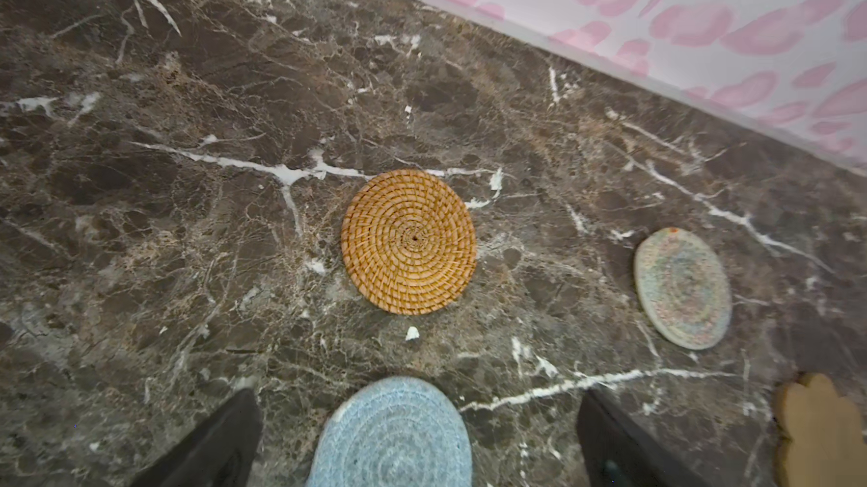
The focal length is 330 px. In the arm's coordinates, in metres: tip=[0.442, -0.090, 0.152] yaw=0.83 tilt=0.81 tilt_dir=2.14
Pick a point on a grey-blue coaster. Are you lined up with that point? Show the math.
Grey-blue coaster: pixel (393, 464)
Going straight down, the gripper lands at: (357, 365)
Error right in the image ≈ 0.026 m
Error up in the image ≈ -0.056 m
Image right, in the arm's axes = (cos(yaw), sin(yaw)) = (cos(0.83), sin(0.83)) = (0.675, 0.738)
Image up, in the arm's axes = (-sin(yaw), cos(yaw)) = (-0.738, 0.675)
Move = error right × image right + error up × image up = 0.026 × (0.675, 0.738) + (-0.056) × (-0.738, 0.675) = (0.059, -0.019) m
Goal = tip + move = (0.442, -0.090) + (0.059, -0.019) = (0.501, -0.109) m
Distance to move = √(0.059² + (-0.019)²) = 0.062 m
Lined up (within 0.02 m)? 0.062 ≥ 0.02, so no
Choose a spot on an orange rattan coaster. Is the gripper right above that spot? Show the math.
Orange rattan coaster: pixel (409, 239)
Going straight down, the gripper lands at: (357, 365)
Error right in the image ≈ 0.036 m
Error up in the image ≈ 0.083 m
Image right, in the arm's axes = (cos(yaw), sin(yaw)) = (cos(0.83), sin(0.83)) = (0.675, 0.738)
Image up, in the arm's axes = (-sin(yaw), cos(yaw)) = (-0.738, 0.675)
Move = error right × image right + error up × image up = 0.036 × (0.675, 0.738) + 0.083 × (-0.738, 0.675) = (-0.037, 0.083) m
Goal = tip + move = (0.442, -0.090) + (-0.037, 0.083) = (0.405, -0.007) m
Distance to move = √((-0.037)² + 0.083²) = 0.091 m
Lined up (within 0.02 m)? 0.091 ≥ 0.02, so no
